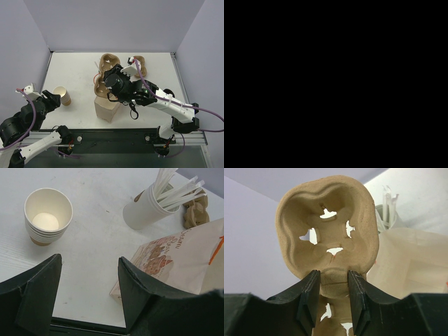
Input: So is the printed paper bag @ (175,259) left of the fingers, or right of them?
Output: right
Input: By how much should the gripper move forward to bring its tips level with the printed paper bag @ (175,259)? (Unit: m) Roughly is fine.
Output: 0.11
